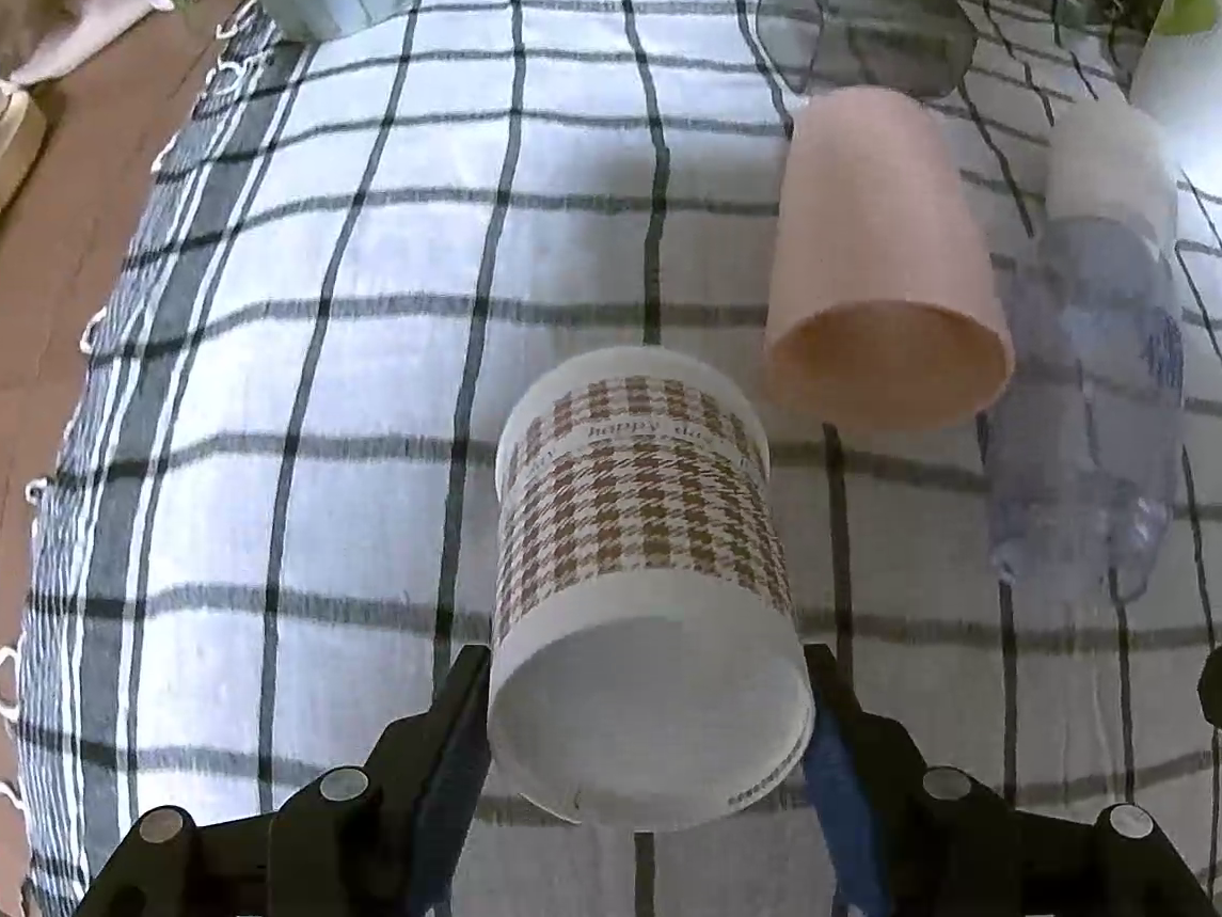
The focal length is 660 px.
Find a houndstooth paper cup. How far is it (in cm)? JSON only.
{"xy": [647, 672], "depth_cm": 9.2}
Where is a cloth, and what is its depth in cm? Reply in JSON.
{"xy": [385, 223], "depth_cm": 22.9}
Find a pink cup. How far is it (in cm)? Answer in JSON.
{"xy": [884, 305], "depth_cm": 14.9}
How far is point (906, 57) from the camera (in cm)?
24.6
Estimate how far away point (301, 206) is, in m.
0.231
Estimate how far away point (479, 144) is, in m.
0.244
